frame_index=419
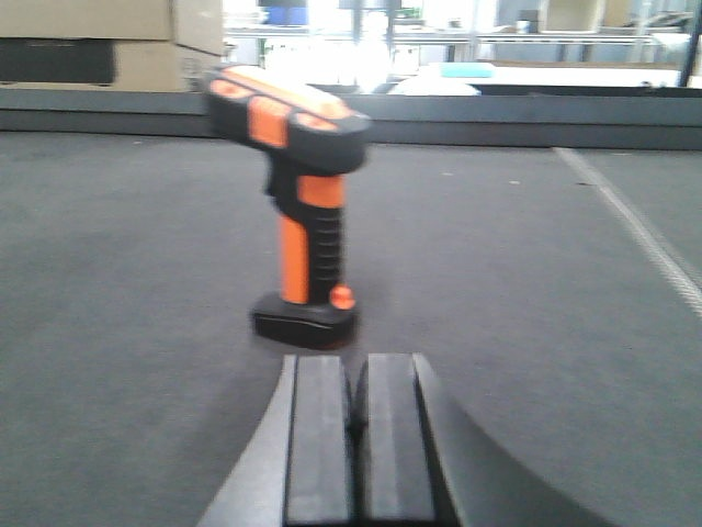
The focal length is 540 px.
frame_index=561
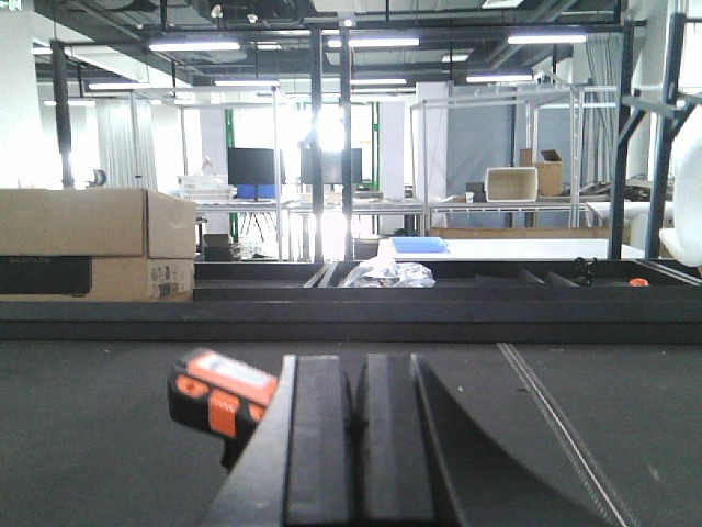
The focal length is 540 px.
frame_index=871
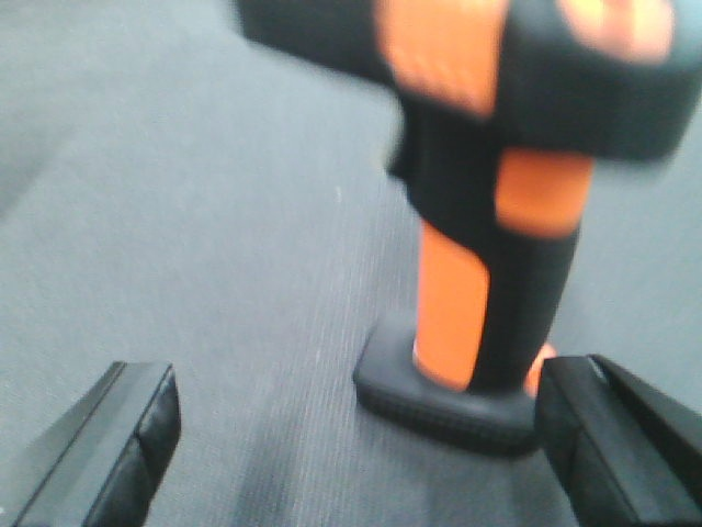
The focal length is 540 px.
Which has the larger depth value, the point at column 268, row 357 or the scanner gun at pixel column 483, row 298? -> The point at column 268, row 357.
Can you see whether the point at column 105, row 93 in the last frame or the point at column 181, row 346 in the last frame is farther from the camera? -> The point at column 105, row 93 in the last frame.
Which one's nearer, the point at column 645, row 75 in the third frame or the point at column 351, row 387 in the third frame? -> The point at column 645, row 75 in the third frame.
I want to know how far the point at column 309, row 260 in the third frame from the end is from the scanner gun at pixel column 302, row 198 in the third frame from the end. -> 4.6 centimetres.
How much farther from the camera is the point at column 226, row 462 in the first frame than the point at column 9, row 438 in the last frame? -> 6.3 centimetres.
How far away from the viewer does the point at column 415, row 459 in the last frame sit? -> 21.4 centimetres.
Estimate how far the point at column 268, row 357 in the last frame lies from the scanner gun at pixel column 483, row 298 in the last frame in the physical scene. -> 12.7 centimetres.
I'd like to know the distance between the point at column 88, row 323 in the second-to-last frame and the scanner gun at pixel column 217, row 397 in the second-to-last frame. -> 77.2 centimetres.
